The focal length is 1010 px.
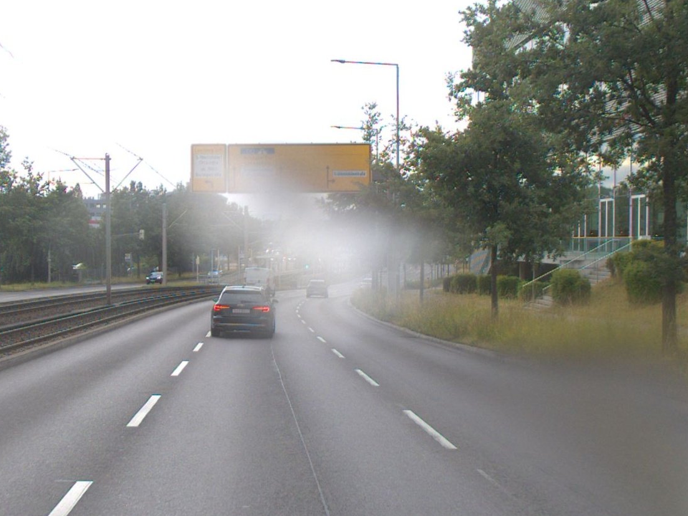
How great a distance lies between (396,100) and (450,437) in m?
38.5

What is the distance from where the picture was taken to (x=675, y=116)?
15112 mm

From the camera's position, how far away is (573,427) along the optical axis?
11252mm

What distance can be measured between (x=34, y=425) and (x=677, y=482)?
6390 mm

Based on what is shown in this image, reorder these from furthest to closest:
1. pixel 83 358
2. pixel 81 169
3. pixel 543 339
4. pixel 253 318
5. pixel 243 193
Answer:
pixel 243 193 → pixel 81 169 → pixel 253 318 → pixel 543 339 → pixel 83 358

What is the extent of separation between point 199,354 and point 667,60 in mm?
10901

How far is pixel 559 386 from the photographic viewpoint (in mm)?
16197

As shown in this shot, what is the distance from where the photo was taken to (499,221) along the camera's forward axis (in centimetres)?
2741

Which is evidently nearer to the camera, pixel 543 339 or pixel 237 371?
pixel 237 371

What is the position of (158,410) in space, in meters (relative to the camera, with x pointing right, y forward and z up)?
(-2.23, 11.94, -1.76)

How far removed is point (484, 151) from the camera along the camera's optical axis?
2726cm

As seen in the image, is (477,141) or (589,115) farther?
(477,141)

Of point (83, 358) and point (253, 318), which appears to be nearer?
point (83, 358)

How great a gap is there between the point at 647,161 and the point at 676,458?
251 inches

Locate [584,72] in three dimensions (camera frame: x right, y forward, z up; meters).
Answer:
(3.64, 15.70, 2.69)

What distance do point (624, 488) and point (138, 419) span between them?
553cm

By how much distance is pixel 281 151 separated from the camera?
56.0m

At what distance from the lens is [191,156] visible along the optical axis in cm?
5550

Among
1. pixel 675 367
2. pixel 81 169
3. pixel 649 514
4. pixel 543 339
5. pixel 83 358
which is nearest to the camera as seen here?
pixel 649 514

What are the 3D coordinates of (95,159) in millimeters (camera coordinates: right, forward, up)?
(-13137, 52428, 4985)

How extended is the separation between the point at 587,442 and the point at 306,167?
153 feet

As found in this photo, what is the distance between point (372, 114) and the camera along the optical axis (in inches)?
3017

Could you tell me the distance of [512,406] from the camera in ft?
43.4
